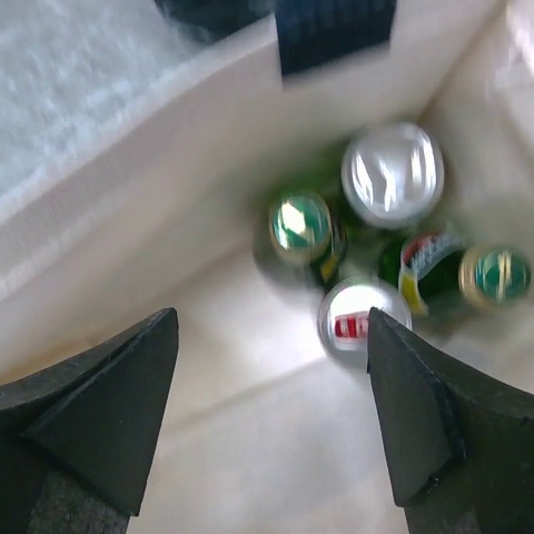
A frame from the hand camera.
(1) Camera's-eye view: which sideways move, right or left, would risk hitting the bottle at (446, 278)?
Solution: Right
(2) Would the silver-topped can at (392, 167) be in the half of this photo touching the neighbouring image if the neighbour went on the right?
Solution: Yes
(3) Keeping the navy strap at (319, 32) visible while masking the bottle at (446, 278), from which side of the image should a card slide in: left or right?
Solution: Right
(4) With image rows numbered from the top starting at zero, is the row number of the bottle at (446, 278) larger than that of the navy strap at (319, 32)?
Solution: Yes
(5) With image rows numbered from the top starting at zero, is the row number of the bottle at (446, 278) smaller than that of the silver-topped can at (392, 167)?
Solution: No
